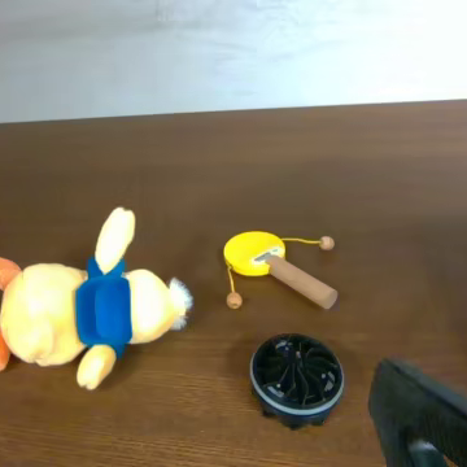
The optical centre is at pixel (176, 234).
### Please state where the yellow plush duck is relative to the camera as three numbers (x, y, z) in millimeters, using axes x forward, y left, z up.
(262, 45, -46)

### Position of the yellow disc w.r.t. the fingertips, camera axes x forward, y left, z up, in millimeters.
(251, -62, 25)

